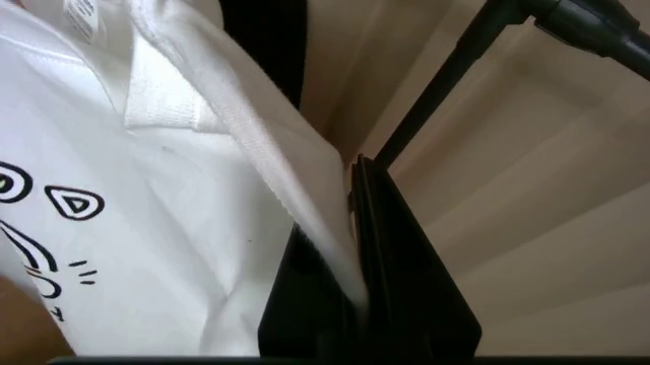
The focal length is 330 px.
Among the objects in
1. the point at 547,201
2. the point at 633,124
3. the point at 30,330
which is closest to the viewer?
the point at 633,124

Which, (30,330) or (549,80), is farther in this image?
(30,330)

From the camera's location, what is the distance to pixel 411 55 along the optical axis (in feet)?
1.700

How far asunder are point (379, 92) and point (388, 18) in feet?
0.456

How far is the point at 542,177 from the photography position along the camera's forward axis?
54.1 centimetres

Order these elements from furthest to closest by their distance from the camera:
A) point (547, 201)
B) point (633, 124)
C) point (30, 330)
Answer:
point (30, 330) > point (547, 201) > point (633, 124)

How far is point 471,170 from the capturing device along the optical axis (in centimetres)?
61.6

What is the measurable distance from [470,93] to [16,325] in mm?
1295

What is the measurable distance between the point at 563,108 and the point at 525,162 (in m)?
0.115

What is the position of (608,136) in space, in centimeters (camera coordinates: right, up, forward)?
(38.6, 6.2, 43.9)

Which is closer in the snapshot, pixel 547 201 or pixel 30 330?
pixel 547 201

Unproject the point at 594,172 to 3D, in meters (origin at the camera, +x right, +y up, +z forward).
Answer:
(0.408, 0.014, 0.487)

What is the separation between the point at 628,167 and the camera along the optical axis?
1.495ft

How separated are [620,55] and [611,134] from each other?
0.998ft

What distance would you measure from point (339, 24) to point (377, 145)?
260 millimetres

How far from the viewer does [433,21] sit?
0.462 meters

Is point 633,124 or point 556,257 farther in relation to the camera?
point 556,257

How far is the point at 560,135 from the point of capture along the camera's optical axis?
475 millimetres

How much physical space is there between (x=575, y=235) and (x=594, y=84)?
313 millimetres

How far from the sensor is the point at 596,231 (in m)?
0.560

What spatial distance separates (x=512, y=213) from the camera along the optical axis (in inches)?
24.88

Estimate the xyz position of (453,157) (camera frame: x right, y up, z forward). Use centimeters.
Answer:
(24.7, 4.6, 62.0)

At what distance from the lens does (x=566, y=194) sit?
0.540 m
